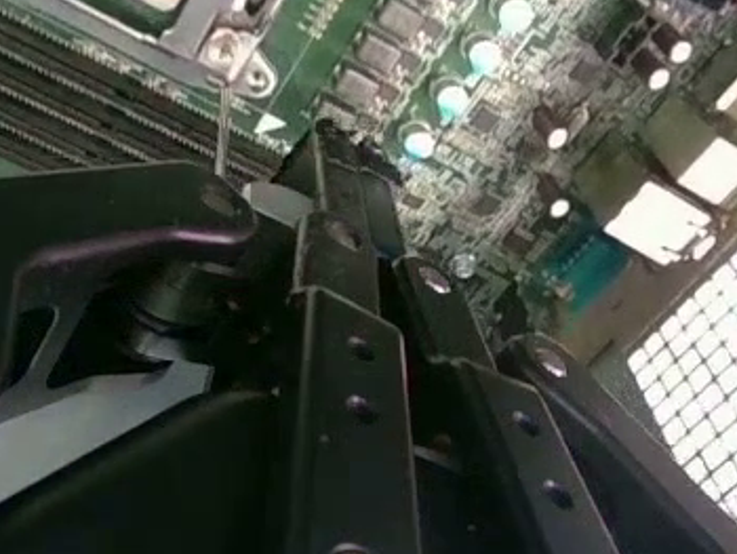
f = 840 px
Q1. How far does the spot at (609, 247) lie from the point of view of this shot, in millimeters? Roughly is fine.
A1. Approximately 244 millimeters.

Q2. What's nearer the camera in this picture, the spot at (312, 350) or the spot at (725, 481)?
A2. The spot at (312, 350).

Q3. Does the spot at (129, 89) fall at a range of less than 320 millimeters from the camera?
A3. Yes.

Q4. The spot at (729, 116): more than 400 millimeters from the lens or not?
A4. No.

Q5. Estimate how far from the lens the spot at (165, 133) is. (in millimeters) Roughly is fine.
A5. Approximately 220 millimeters.

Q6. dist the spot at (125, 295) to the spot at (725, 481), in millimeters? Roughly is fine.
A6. Approximately 144 millimeters.

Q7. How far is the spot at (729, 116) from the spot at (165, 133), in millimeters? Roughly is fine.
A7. Approximately 145 millimeters.

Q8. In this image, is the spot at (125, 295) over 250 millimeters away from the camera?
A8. No.

